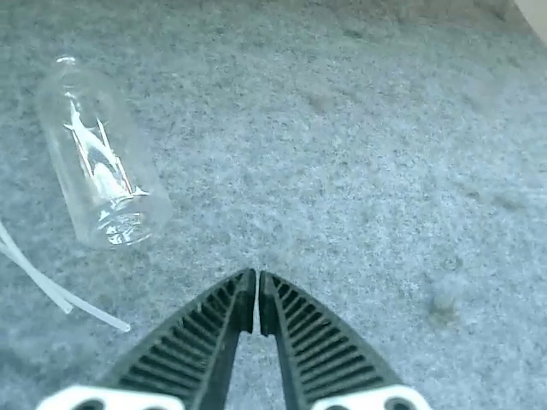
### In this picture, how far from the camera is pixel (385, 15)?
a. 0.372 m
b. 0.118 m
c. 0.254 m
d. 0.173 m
a. 0.372 m

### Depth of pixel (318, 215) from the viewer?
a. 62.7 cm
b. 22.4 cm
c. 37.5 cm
b. 22.4 cm

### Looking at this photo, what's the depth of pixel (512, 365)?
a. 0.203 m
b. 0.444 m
a. 0.203 m

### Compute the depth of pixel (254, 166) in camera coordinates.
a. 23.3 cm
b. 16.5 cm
a. 23.3 cm

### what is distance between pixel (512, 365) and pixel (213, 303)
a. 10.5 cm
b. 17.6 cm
b. 17.6 cm

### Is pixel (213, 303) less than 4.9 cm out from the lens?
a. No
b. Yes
a. No

